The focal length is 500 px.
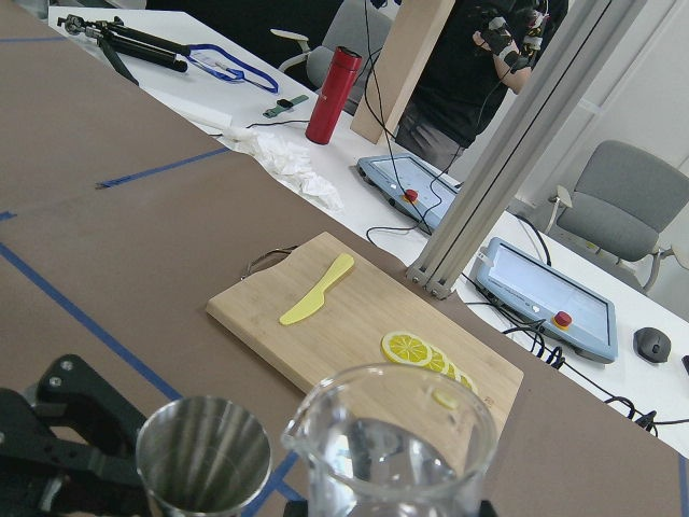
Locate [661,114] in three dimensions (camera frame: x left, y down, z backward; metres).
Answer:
(-1.338, -0.602, -2.103)

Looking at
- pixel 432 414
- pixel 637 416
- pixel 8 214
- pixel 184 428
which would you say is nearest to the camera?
pixel 432 414

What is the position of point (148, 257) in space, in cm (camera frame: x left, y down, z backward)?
(22.6, 0.1, -56.9)

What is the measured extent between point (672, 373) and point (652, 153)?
150.9 cm

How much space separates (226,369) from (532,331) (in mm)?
624

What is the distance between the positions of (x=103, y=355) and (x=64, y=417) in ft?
0.790

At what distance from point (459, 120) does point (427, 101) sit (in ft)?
0.390

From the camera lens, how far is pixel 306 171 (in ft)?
3.456

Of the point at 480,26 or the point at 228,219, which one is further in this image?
the point at 480,26

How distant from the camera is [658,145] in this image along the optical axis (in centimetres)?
215.5

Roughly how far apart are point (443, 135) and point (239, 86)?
0.674 m

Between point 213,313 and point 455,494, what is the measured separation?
44.9cm

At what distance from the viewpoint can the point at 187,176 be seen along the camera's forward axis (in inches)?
28.43

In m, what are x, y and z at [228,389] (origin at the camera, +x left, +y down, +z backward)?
(0.112, 0.127, -0.476)

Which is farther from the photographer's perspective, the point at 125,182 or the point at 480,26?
the point at 480,26

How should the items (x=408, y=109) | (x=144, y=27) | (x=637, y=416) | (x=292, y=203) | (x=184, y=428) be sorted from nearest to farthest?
1. (x=184, y=428)
2. (x=292, y=203)
3. (x=637, y=416)
4. (x=144, y=27)
5. (x=408, y=109)

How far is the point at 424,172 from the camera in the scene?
4.084 ft

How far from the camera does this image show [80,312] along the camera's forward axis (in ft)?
1.573

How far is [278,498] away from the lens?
41.4cm

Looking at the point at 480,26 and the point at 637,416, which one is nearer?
the point at 637,416

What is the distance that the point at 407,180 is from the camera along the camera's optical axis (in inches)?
46.19

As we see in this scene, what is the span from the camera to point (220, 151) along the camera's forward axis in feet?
2.652

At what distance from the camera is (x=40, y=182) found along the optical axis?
59.7 cm
